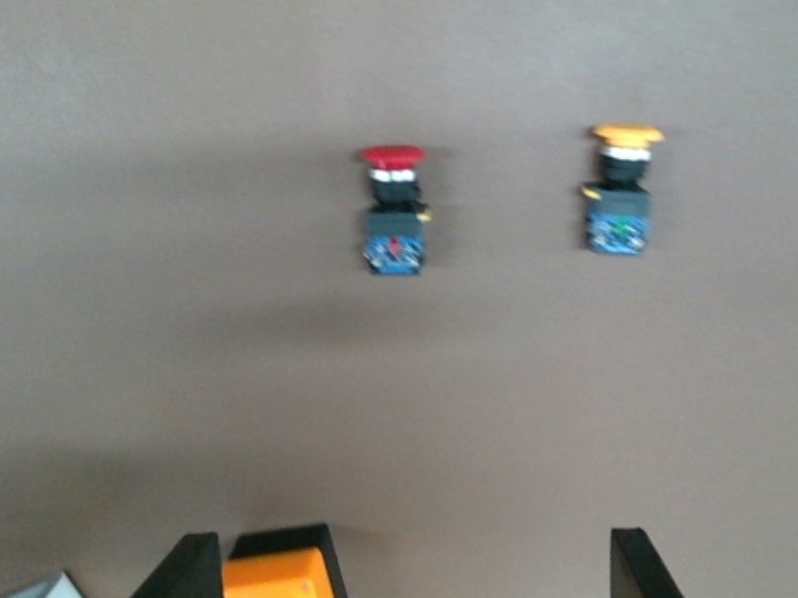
The sideways and vertical offset from the gripper's axis to the red-capped button located at column 393, row 156 is 3 centimeters left and 12 centimeters up.
